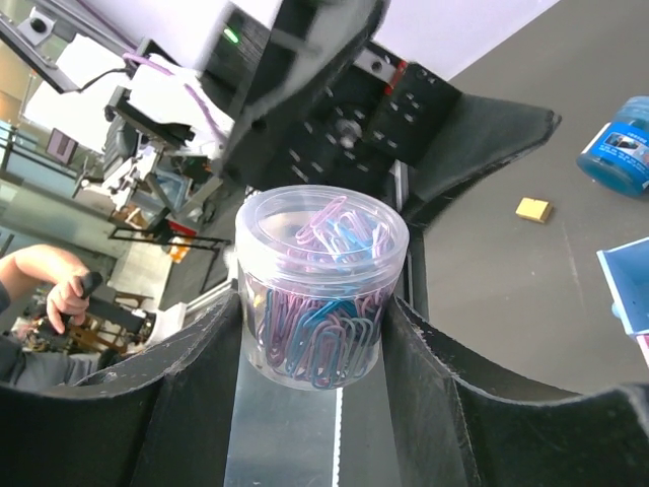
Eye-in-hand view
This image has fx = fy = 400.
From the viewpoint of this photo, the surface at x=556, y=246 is 44 cm away.
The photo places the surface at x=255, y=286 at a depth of 13 cm.
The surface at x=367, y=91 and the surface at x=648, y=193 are 34 cm apart.
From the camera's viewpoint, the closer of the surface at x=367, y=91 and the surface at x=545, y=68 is the surface at x=367, y=91.
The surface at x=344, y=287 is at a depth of 12 cm.
